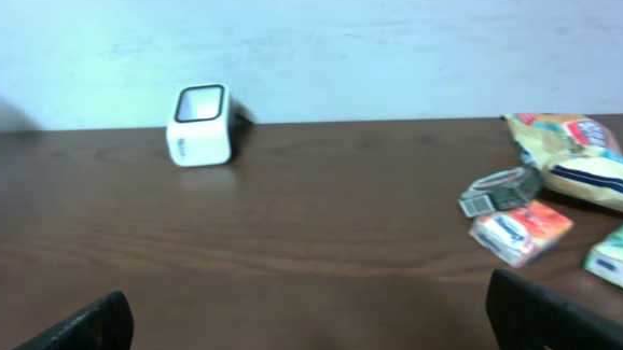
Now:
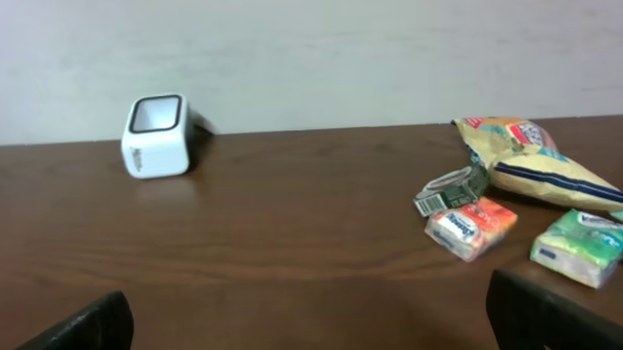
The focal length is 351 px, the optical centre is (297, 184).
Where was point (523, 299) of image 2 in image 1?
on the gripper
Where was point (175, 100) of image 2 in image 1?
[218, 90]
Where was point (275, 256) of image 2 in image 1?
[314, 251]
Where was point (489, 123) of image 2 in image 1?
[544, 120]
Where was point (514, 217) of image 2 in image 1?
[569, 223]
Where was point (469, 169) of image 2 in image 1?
[520, 170]
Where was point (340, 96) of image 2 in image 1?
[382, 88]
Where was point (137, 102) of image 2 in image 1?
[181, 92]
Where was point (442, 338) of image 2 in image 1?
[485, 346]
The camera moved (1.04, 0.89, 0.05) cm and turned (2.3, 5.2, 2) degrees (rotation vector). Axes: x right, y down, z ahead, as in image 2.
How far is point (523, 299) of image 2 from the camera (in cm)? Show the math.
Same point in image 1: it moves with the camera, so can't triangulate
Depth ≈ 7.9 cm
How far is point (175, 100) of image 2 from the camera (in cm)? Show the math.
Same point in image 1: (218, 90)
Lens distortion: small
Without the rotation = (218, 90) rotated by (-2.3, -5.2, -2) degrees = (182, 106)
Disparity in x = 182 - 175 = 7 px, too small to triangulate
Depth ≈ 53.1 cm
